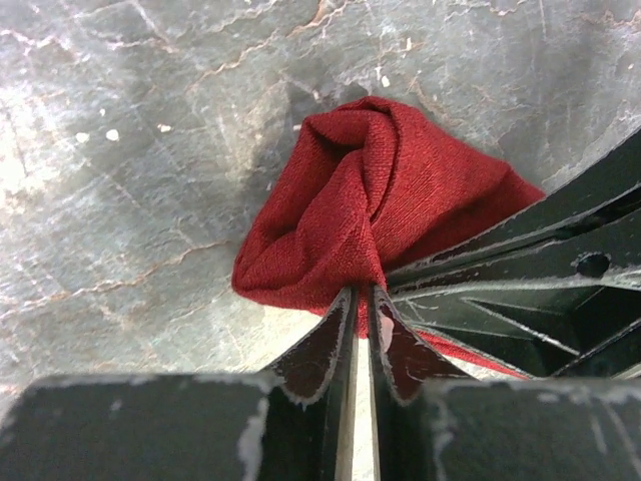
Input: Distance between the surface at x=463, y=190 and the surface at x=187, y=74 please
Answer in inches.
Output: 4.0 inches
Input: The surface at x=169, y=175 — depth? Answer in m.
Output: 0.137 meters
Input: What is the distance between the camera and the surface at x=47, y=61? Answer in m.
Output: 0.116 meters
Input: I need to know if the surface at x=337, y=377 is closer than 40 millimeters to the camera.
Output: no
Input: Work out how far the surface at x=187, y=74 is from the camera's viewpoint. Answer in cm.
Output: 12.9 centimeters
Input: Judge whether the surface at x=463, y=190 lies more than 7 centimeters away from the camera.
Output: yes
